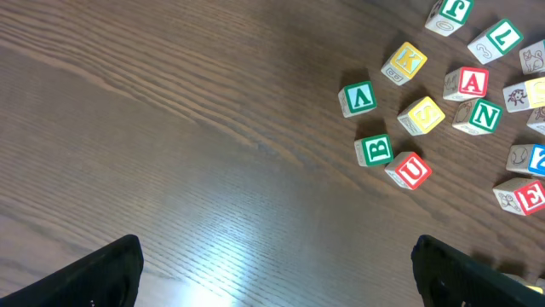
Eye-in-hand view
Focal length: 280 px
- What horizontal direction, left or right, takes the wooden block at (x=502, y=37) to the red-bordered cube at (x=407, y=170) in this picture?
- left
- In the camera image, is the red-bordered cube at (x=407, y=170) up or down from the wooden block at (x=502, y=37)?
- down
